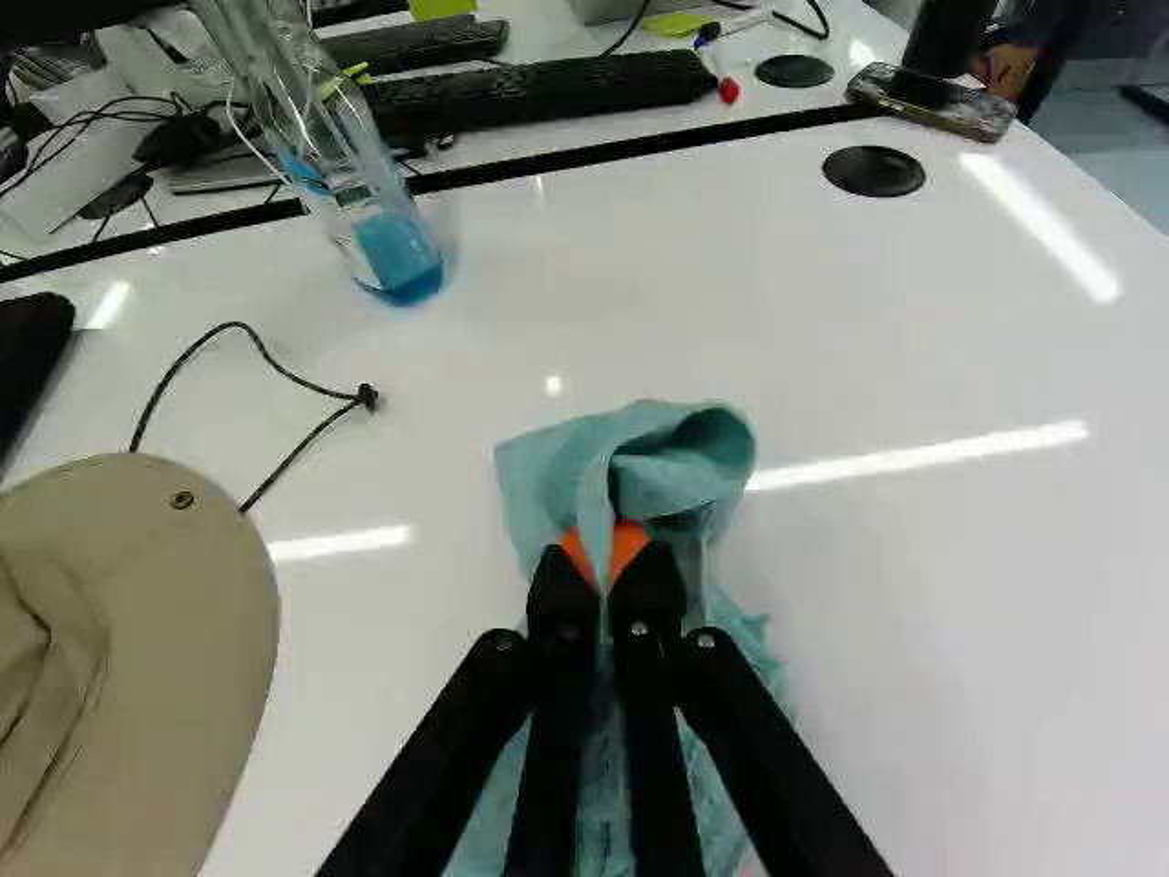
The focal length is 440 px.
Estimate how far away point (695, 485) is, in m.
0.17
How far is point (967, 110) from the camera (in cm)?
43.1
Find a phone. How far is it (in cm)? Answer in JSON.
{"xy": [932, 101], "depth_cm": 44.3}
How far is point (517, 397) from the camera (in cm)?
30.4
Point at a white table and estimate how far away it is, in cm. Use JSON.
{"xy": [950, 366], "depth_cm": 28.9}
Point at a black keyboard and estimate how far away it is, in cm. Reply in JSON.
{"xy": [539, 94], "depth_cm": 47.8}
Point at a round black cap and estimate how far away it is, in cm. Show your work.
Location: (875, 169)
Edges: (822, 166), (924, 176)
Span in the image = √((924 − 822)² + (176 − 166)²) = 102 px
Real span ≈ 9.1 cm
Distance = focal length × real span / span in the image = 440 × 9.1 / 102 = 39.3 cm
